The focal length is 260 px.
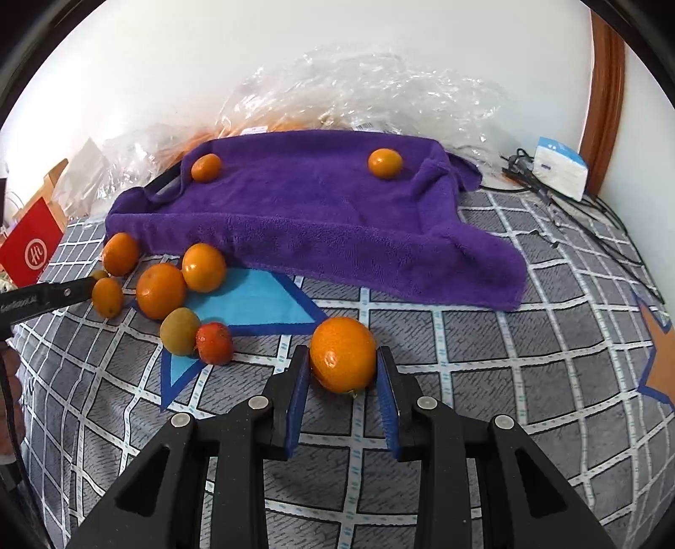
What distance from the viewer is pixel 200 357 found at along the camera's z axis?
0.131 metres

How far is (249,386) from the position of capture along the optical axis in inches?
4.72

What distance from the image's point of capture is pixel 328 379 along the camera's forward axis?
101 millimetres

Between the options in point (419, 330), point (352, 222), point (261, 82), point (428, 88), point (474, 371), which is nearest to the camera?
point (474, 371)

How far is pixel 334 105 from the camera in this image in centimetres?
32.9

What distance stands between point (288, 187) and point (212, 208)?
79 mm

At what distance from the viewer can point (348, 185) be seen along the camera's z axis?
0.772 feet

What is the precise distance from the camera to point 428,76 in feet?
0.862

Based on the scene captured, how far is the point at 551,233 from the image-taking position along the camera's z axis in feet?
0.593

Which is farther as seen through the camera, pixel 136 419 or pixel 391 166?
pixel 391 166

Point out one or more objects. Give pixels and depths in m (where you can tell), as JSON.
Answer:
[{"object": "purple towel", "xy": [329, 220]}, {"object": "white-blue box", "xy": [561, 167]}, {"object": "orange", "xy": [344, 359], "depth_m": 0.101}]

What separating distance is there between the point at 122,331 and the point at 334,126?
0.331m

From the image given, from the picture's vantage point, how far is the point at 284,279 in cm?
16.7

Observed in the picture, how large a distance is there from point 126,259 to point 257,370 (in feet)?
0.551

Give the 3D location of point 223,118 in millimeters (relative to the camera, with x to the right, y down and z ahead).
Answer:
(-202, -287, 340)

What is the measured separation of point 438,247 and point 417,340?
51 millimetres

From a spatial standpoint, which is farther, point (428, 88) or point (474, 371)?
point (428, 88)

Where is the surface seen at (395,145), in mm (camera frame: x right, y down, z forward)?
(61, -163, 263)
